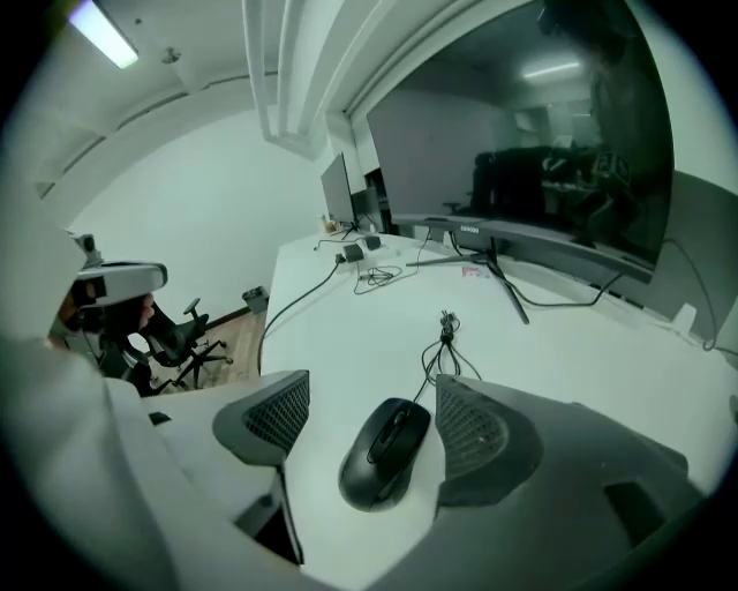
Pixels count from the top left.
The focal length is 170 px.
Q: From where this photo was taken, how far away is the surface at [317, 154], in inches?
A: 64.0 inches.
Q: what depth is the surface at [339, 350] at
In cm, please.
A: 26.7 centimeters.
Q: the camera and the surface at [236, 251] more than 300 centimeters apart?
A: No.
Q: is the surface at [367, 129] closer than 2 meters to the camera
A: Yes.
